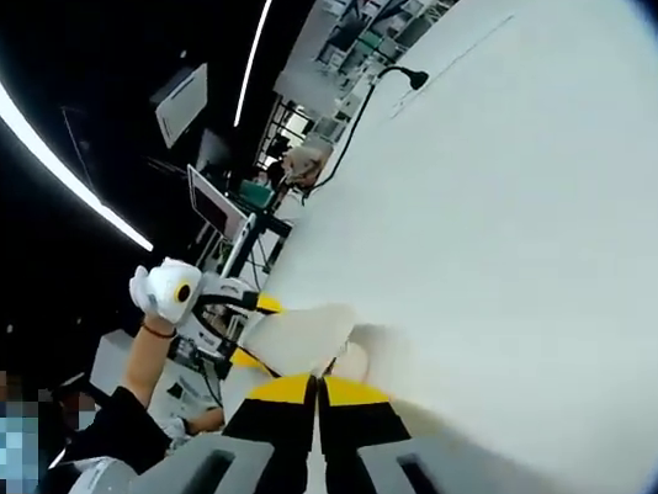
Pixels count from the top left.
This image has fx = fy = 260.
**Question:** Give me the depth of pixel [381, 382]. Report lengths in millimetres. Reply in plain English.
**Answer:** The depth is 125 mm.

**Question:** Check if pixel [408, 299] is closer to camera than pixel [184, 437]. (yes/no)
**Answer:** yes

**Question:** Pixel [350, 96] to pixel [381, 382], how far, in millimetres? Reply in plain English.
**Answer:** I'd say 3397 mm.

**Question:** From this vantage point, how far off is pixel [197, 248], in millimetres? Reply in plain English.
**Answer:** Approximately 5262 mm.

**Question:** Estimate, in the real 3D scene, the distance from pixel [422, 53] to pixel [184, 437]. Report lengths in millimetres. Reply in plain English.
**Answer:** Roughly 1267 mm in a straight line.

